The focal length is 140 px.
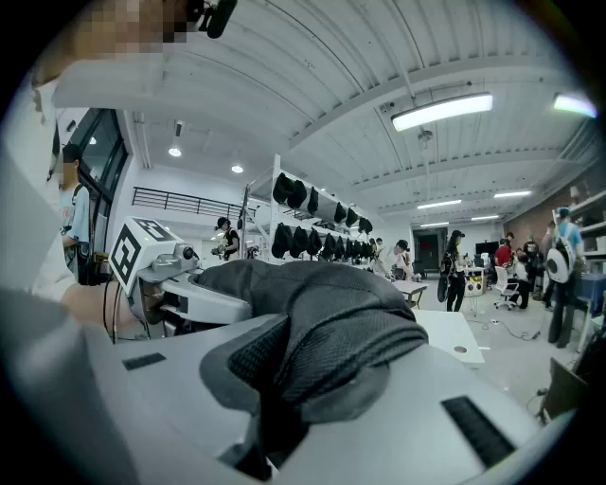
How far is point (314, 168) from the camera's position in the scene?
8.792 feet

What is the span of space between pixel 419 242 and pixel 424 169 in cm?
455.1

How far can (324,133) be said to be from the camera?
1.549m

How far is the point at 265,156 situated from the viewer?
2.332m

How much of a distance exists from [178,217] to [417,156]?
7.632 m

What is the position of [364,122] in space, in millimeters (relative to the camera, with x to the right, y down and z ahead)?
(847, -1632, 1491)

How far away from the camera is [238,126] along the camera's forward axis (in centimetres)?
160.3

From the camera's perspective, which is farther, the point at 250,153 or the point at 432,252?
the point at 432,252

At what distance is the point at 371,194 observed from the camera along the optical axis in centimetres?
366.9

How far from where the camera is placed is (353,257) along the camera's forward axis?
1.960 metres

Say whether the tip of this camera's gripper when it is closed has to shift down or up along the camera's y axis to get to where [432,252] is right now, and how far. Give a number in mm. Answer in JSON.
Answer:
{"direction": "down", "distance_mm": 327}

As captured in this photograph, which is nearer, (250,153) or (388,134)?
(388,134)

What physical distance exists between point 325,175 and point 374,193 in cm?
166.2

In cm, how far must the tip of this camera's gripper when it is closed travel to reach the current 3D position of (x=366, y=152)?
280.3

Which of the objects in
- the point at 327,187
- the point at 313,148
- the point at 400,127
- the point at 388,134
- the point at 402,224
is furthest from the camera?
the point at 402,224

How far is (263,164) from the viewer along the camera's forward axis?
255.7 cm

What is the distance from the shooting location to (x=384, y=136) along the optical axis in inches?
65.77

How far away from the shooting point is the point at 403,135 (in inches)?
61.38

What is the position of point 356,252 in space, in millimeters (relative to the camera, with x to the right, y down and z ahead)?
(778, 124, 1931)

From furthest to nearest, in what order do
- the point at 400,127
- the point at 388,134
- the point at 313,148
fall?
the point at 313,148
the point at 388,134
the point at 400,127

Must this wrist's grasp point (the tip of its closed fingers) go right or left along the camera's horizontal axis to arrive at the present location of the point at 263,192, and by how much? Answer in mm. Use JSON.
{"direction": "left", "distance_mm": 397}

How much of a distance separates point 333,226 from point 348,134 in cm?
141.5

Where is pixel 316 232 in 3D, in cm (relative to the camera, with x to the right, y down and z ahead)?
(14.6, -10.5, 133.4)

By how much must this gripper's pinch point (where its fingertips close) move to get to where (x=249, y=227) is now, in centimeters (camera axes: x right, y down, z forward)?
(-52.0, -21.5, 129.7)

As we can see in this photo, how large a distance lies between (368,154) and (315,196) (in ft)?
5.762

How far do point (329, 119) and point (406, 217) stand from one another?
507.4 cm
